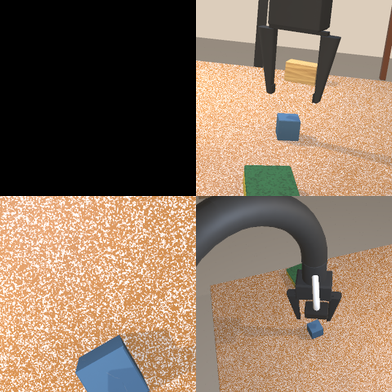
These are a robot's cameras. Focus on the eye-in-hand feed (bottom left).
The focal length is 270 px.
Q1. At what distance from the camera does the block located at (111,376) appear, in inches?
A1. Roughly 6.4 inches from the viewpoint.

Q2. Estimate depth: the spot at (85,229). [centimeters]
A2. 19.2 centimeters, roughly.

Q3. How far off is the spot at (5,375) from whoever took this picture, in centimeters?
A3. The spot at (5,375) sits about 19.8 centimeters away.

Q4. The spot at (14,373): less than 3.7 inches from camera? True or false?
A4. False

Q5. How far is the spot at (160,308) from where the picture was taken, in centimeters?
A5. Somewhere near 19.5 centimeters.

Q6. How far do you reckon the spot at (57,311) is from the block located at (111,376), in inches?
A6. Roughly 2.5 inches in a straight line.

